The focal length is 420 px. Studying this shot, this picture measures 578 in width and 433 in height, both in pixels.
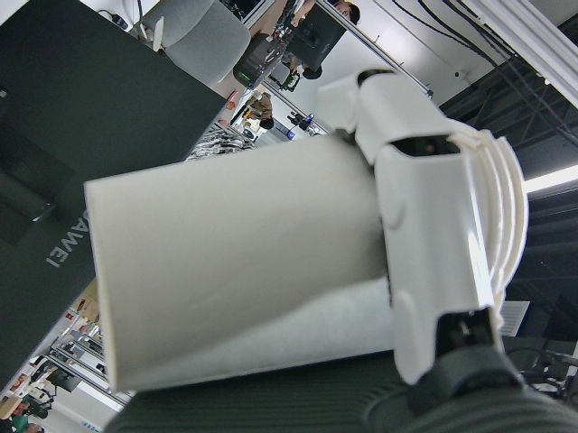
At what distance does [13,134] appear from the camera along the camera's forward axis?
0.536m

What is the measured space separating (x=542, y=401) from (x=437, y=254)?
0.116 feet

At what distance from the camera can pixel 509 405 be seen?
0.265 feet

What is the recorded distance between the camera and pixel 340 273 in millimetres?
107

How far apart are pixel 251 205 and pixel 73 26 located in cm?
60.6

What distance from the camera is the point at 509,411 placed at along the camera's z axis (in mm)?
81

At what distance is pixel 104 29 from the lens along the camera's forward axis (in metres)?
0.581

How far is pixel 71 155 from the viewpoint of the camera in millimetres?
547

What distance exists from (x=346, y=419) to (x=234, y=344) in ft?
0.107

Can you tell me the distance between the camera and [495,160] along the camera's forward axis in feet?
0.351

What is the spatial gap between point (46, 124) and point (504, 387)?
23.88 inches

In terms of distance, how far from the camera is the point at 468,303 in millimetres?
85

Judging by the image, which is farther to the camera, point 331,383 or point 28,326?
point 28,326

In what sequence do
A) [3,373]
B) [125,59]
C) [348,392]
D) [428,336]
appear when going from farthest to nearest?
[125,59], [3,373], [348,392], [428,336]

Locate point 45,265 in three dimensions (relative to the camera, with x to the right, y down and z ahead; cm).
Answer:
(-31.0, 5.8, 53.0)

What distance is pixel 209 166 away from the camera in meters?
0.117

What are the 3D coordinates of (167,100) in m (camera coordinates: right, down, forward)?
(-0.171, -0.167, 0.585)

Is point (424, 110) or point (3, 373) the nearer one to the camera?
point (424, 110)

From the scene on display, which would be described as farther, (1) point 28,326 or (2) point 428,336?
(1) point 28,326

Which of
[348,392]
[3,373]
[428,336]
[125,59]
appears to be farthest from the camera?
[125,59]

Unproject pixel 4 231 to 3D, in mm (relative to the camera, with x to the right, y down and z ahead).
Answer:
(-357, 15, 521)

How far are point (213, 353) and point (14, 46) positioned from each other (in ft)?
2.048

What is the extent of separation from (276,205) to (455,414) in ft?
0.201
